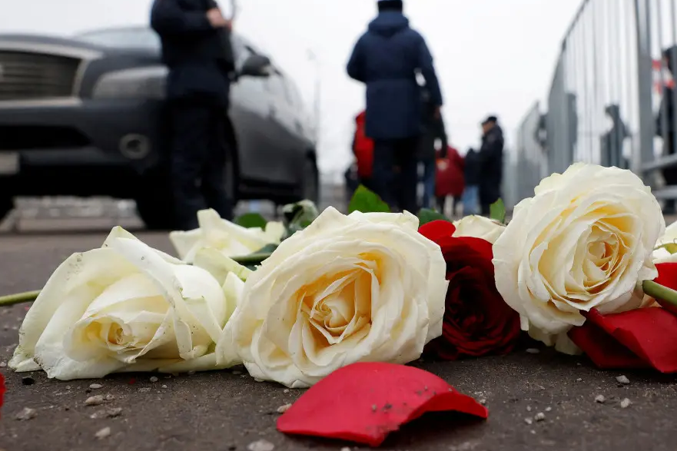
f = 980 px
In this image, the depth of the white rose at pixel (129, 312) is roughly 34.4cm.
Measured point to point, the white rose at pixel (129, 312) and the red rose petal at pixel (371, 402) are 9.7cm apart.
